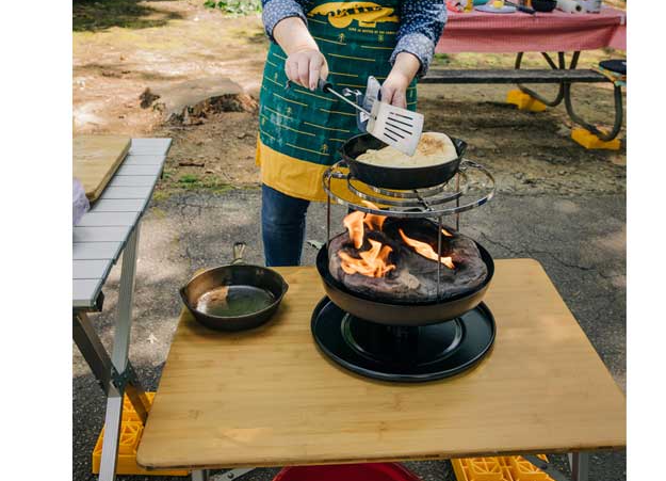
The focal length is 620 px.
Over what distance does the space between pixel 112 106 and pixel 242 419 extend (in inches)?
208

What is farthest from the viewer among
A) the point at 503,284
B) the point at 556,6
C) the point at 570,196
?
the point at 556,6

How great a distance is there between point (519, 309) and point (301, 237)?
103 centimetres

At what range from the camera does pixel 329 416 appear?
1574mm

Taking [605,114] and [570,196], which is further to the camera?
[605,114]

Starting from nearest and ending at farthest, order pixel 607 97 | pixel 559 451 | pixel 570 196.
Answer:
pixel 559 451 < pixel 570 196 < pixel 607 97

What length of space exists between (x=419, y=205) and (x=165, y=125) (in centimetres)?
458

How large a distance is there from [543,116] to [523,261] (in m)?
4.83

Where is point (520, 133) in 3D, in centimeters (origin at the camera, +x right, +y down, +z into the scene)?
(186, -106, 612)

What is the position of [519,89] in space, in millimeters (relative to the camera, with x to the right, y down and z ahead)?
(2124, -1723, 7038)

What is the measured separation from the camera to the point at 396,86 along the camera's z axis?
2.00 m

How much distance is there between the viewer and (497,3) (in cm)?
579

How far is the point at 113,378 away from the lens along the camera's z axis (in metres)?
1.97

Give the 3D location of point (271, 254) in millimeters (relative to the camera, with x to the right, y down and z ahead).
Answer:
(-267, 60, 2691)

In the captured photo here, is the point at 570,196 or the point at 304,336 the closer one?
the point at 304,336

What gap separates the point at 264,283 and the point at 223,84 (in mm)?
4590

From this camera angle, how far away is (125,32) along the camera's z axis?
8.75 metres

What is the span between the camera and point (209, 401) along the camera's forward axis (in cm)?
164

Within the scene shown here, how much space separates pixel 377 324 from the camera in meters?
1.83

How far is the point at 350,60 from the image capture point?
228cm

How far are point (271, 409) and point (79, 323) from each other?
2.01 ft

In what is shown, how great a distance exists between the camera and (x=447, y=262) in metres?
1.74

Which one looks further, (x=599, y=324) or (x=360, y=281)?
(x=599, y=324)
